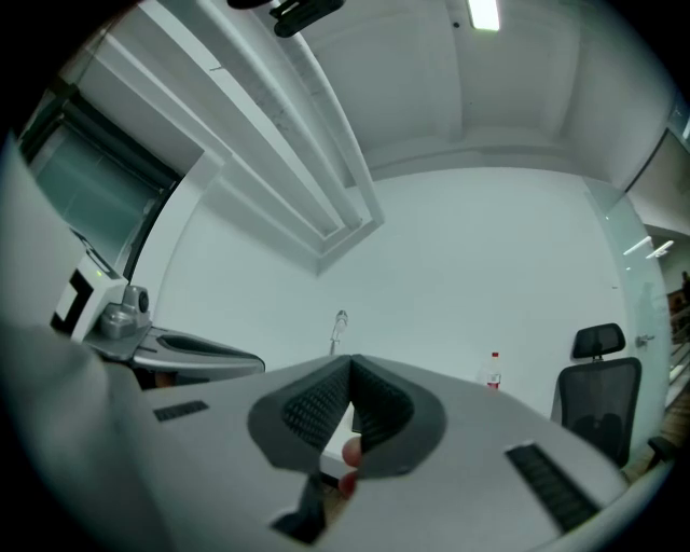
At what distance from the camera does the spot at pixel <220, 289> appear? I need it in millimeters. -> ~622 millimeters
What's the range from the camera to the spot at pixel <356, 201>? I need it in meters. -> ~1.441 meters
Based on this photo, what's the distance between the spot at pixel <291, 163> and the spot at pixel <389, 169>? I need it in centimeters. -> ~122.3 centimeters
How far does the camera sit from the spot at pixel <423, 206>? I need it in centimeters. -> ~112.6 centimeters
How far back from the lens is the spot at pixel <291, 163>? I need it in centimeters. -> ~87.3 centimeters
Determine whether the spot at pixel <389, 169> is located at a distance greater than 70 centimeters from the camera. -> yes
